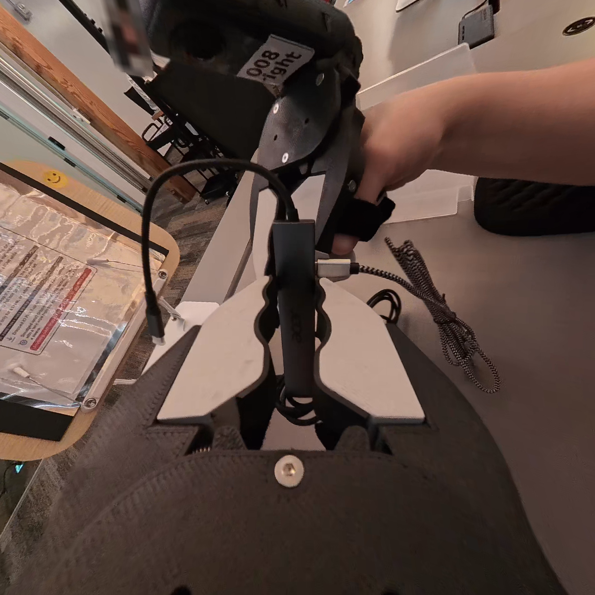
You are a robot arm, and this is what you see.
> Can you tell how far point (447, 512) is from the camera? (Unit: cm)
roughly 4.4 cm
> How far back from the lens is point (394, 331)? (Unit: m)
roughly 0.091 m
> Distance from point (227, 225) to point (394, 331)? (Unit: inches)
roughly 25.1 in
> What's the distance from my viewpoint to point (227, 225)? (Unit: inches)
roughly 25.8 in
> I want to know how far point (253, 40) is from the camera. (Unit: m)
roughly 0.117 m
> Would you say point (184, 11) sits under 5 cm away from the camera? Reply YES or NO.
NO
